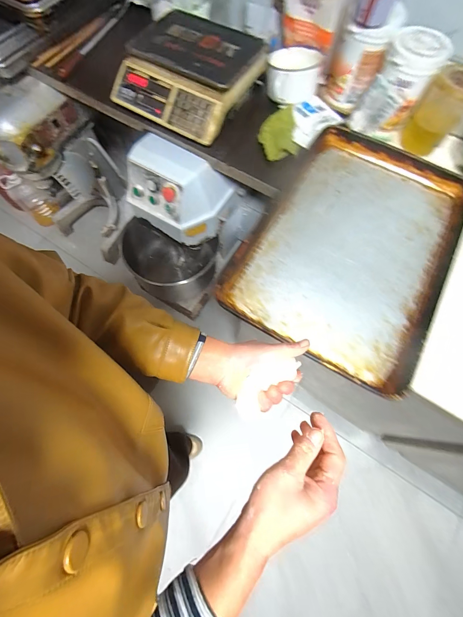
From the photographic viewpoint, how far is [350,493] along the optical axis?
129.4 cm

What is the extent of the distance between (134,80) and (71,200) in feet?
3.462

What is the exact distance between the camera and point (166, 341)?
1.113 feet

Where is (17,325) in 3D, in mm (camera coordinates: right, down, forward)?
(-144, 11, 185)

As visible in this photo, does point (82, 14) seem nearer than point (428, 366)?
No

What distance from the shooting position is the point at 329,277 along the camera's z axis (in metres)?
0.650

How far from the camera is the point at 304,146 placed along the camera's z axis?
2.559 feet

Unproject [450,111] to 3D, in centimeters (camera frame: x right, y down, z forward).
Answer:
(52.0, -47.1, 68.9)

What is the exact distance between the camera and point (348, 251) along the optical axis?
2.217 feet

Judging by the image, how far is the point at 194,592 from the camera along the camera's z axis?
24.4cm

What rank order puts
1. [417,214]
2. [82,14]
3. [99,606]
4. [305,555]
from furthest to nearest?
1. [305,555]
2. [82,14]
3. [417,214]
4. [99,606]

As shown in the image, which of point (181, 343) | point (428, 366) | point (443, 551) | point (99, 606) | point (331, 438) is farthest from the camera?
point (443, 551)

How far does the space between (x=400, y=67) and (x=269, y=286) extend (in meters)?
0.590

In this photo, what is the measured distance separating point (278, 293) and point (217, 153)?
469 millimetres

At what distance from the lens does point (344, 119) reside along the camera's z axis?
80.4cm

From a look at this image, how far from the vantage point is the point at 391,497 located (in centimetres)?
124.9

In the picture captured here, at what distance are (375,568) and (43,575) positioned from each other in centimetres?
158.4

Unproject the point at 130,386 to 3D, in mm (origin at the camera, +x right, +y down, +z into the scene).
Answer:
(-103, 79, 283)

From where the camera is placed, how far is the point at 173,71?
2.411 feet

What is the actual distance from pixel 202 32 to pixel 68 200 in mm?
1230

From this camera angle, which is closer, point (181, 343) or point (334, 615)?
point (181, 343)

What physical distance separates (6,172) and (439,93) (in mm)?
1720

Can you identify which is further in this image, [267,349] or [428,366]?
[428,366]
